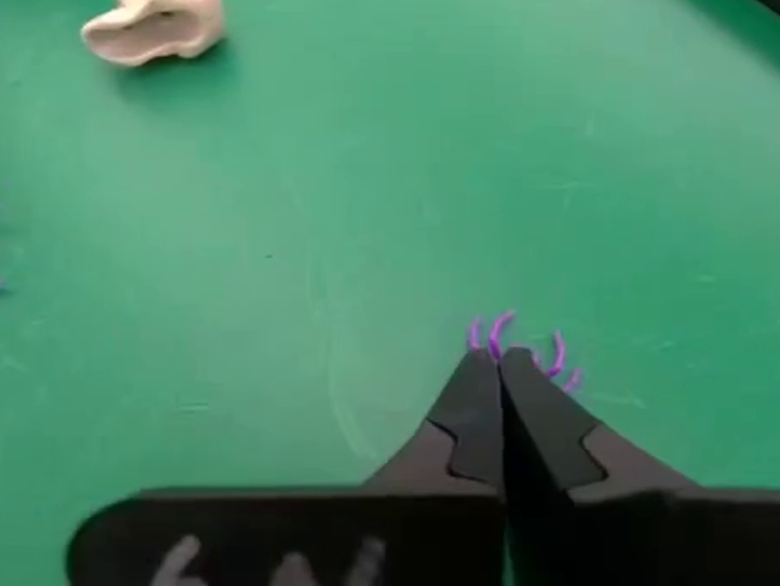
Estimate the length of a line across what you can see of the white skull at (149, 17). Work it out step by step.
Real size ≈ 3.4 cm
Opposite edges: (80, 30), (223, 5)
Size in pixels = √((223 - 80)² + (30 - 5)²) = 145 px
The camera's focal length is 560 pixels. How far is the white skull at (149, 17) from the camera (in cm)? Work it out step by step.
Depth = focal length · real size / size in pixels = 560 · 3.4 / 145 = 13.1 cm
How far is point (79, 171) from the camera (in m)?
0.129
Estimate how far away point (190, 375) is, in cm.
11.0
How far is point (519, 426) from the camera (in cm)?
7.8
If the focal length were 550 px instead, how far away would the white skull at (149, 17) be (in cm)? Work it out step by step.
Depth = focal length · real size / size in pixels = 550 · 3.4 / 145 = 12.9 cm
